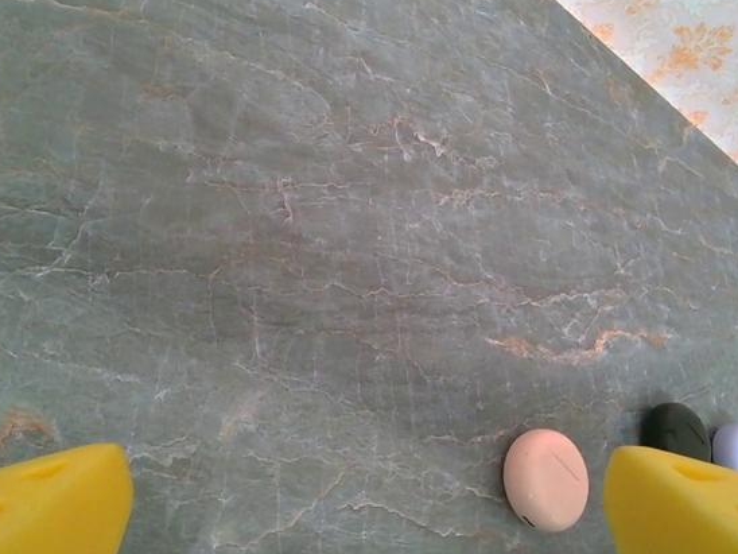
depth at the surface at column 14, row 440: 6.9 inches
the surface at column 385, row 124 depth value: 11.9 inches
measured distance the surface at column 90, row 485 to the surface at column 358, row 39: 11.4 inches
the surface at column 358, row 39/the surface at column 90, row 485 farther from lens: The surface at column 358, row 39
